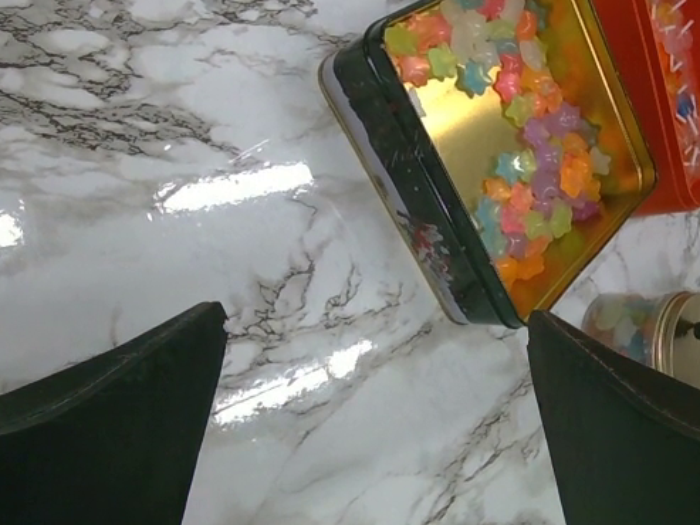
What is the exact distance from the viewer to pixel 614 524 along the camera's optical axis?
3.46 inches

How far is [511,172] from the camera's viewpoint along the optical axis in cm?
34.3

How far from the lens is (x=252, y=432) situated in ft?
0.850

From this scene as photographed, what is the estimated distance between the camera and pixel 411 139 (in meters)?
0.256

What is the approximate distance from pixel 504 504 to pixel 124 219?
27.5 cm

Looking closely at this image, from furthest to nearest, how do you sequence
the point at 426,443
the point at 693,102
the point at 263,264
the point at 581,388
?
the point at 693,102 → the point at 426,443 → the point at 263,264 → the point at 581,388

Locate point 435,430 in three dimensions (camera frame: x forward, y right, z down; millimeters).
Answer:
(314, 49, 96)

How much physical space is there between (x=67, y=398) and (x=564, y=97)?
0.373m

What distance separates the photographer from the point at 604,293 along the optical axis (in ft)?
1.331

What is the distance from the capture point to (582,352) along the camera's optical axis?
105mm

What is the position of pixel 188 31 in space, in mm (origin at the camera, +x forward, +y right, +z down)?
(252, -72, -103)

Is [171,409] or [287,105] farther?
[287,105]

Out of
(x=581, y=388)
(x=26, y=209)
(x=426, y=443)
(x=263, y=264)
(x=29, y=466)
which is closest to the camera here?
(x=29, y=466)

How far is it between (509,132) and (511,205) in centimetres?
4.9

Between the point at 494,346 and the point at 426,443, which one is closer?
the point at 426,443

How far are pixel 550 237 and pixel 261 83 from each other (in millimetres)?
203

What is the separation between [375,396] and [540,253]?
141mm

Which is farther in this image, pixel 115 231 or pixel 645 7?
pixel 645 7

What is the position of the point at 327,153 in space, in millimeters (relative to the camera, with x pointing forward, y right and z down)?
(286, -11, -56)

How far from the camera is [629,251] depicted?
0.427 m

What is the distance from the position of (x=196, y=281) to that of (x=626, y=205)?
273 mm

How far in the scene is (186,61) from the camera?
25.1 cm

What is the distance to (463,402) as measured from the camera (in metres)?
0.327
